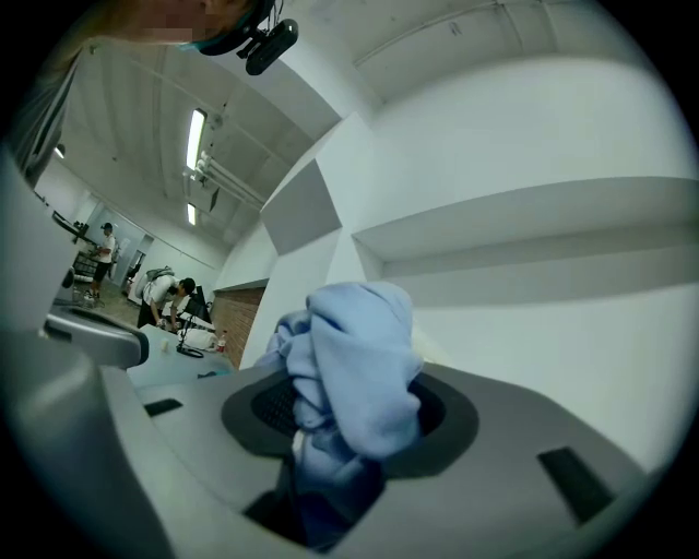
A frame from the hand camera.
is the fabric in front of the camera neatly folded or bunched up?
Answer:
it's bunched up and crumpled.
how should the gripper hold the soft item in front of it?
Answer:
pinch it gently but firmly, and keep loose folds from snagging
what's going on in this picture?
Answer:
a wrist or gripper camera looks at a crumpled light blue cloth up close, with people by tables in a white-walled room behind.
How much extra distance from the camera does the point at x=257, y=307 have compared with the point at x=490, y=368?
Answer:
35.9 inches
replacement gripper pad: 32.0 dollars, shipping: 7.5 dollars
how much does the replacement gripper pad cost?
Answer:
32.0 dollars
